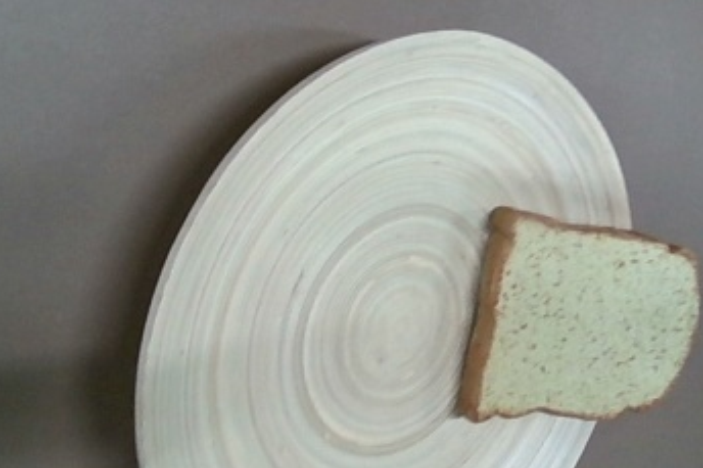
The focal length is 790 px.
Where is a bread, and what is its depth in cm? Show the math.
Location: (587, 311)
Endpoints: (567, 416), (601, 226)
Apparent size = √((601 − 567)² + (416 − 226)²) = 193 px
True size ≈ 10.8 cm
Distance = focal length × true size / apparent size = 790 × 10.8 / 193 = 44.2 cm
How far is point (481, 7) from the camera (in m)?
0.418
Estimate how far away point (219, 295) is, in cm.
31.9
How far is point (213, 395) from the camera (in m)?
0.330
